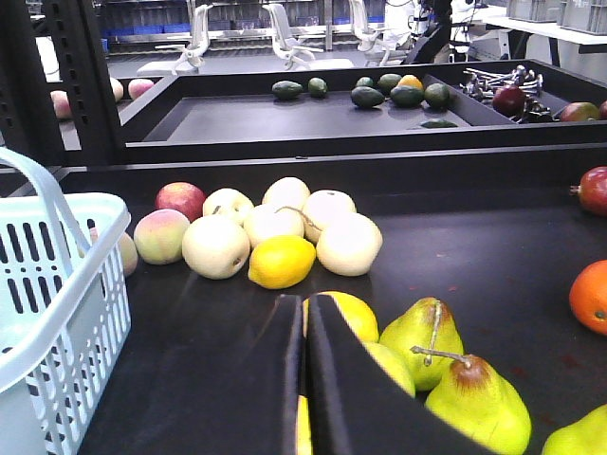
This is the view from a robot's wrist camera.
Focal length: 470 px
Q: Reply with right or left: which side of the apple is the basket at (64, 305) on in the image? Answer in JSON.
A: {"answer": "left"}
Q: Does moving the apple to where the basket at (64, 305) is mean moving it farther from the camera or closer to the camera? Answer in JSON.
A: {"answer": "closer"}
Q: Is the width of the apple too great for fingers that open to 20 centimetres? Answer in JSON.
A: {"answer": false}
